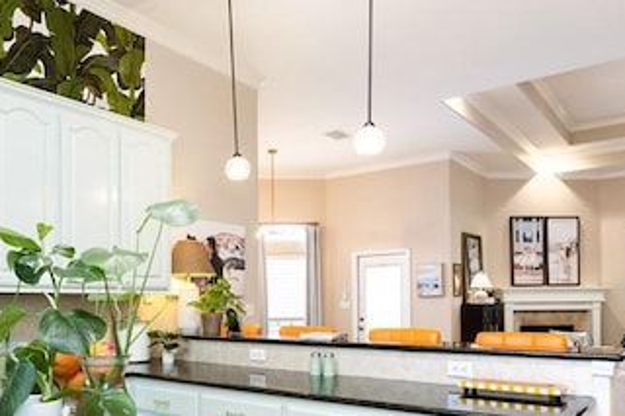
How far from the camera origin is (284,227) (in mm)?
8503

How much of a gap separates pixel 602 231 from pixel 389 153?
3.50 metres

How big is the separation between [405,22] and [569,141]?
4389 mm

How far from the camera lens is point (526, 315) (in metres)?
8.76

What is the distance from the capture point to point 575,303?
8.58m

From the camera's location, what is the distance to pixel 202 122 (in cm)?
442

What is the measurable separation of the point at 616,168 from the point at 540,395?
716 cm

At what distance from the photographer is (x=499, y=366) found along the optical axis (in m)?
2.60

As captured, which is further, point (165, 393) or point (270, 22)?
point (270, 22)

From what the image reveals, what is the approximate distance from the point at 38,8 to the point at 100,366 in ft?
9.62

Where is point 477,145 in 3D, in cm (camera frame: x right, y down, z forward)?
(195, -71, 762)

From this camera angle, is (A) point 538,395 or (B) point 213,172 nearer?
(A) point 538,395

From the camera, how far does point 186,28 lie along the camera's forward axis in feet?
13.6

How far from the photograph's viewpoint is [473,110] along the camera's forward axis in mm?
6371

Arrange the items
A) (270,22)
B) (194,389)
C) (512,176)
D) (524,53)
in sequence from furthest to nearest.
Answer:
(512,176)
(524,53)
(270,22)
(194,389)

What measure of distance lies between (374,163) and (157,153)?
16.1 feet

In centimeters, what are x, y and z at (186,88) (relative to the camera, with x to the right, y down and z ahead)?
(-97, -88, 433)

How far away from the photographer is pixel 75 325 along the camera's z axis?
961 mm

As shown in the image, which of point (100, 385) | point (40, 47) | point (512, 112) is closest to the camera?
point (100, 385)

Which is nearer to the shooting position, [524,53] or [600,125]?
[524,53]

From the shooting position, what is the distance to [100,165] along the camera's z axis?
10.5 feet

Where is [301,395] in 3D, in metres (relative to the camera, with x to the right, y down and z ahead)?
(-0.05, 0.81, 2.38)

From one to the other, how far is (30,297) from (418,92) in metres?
3.96
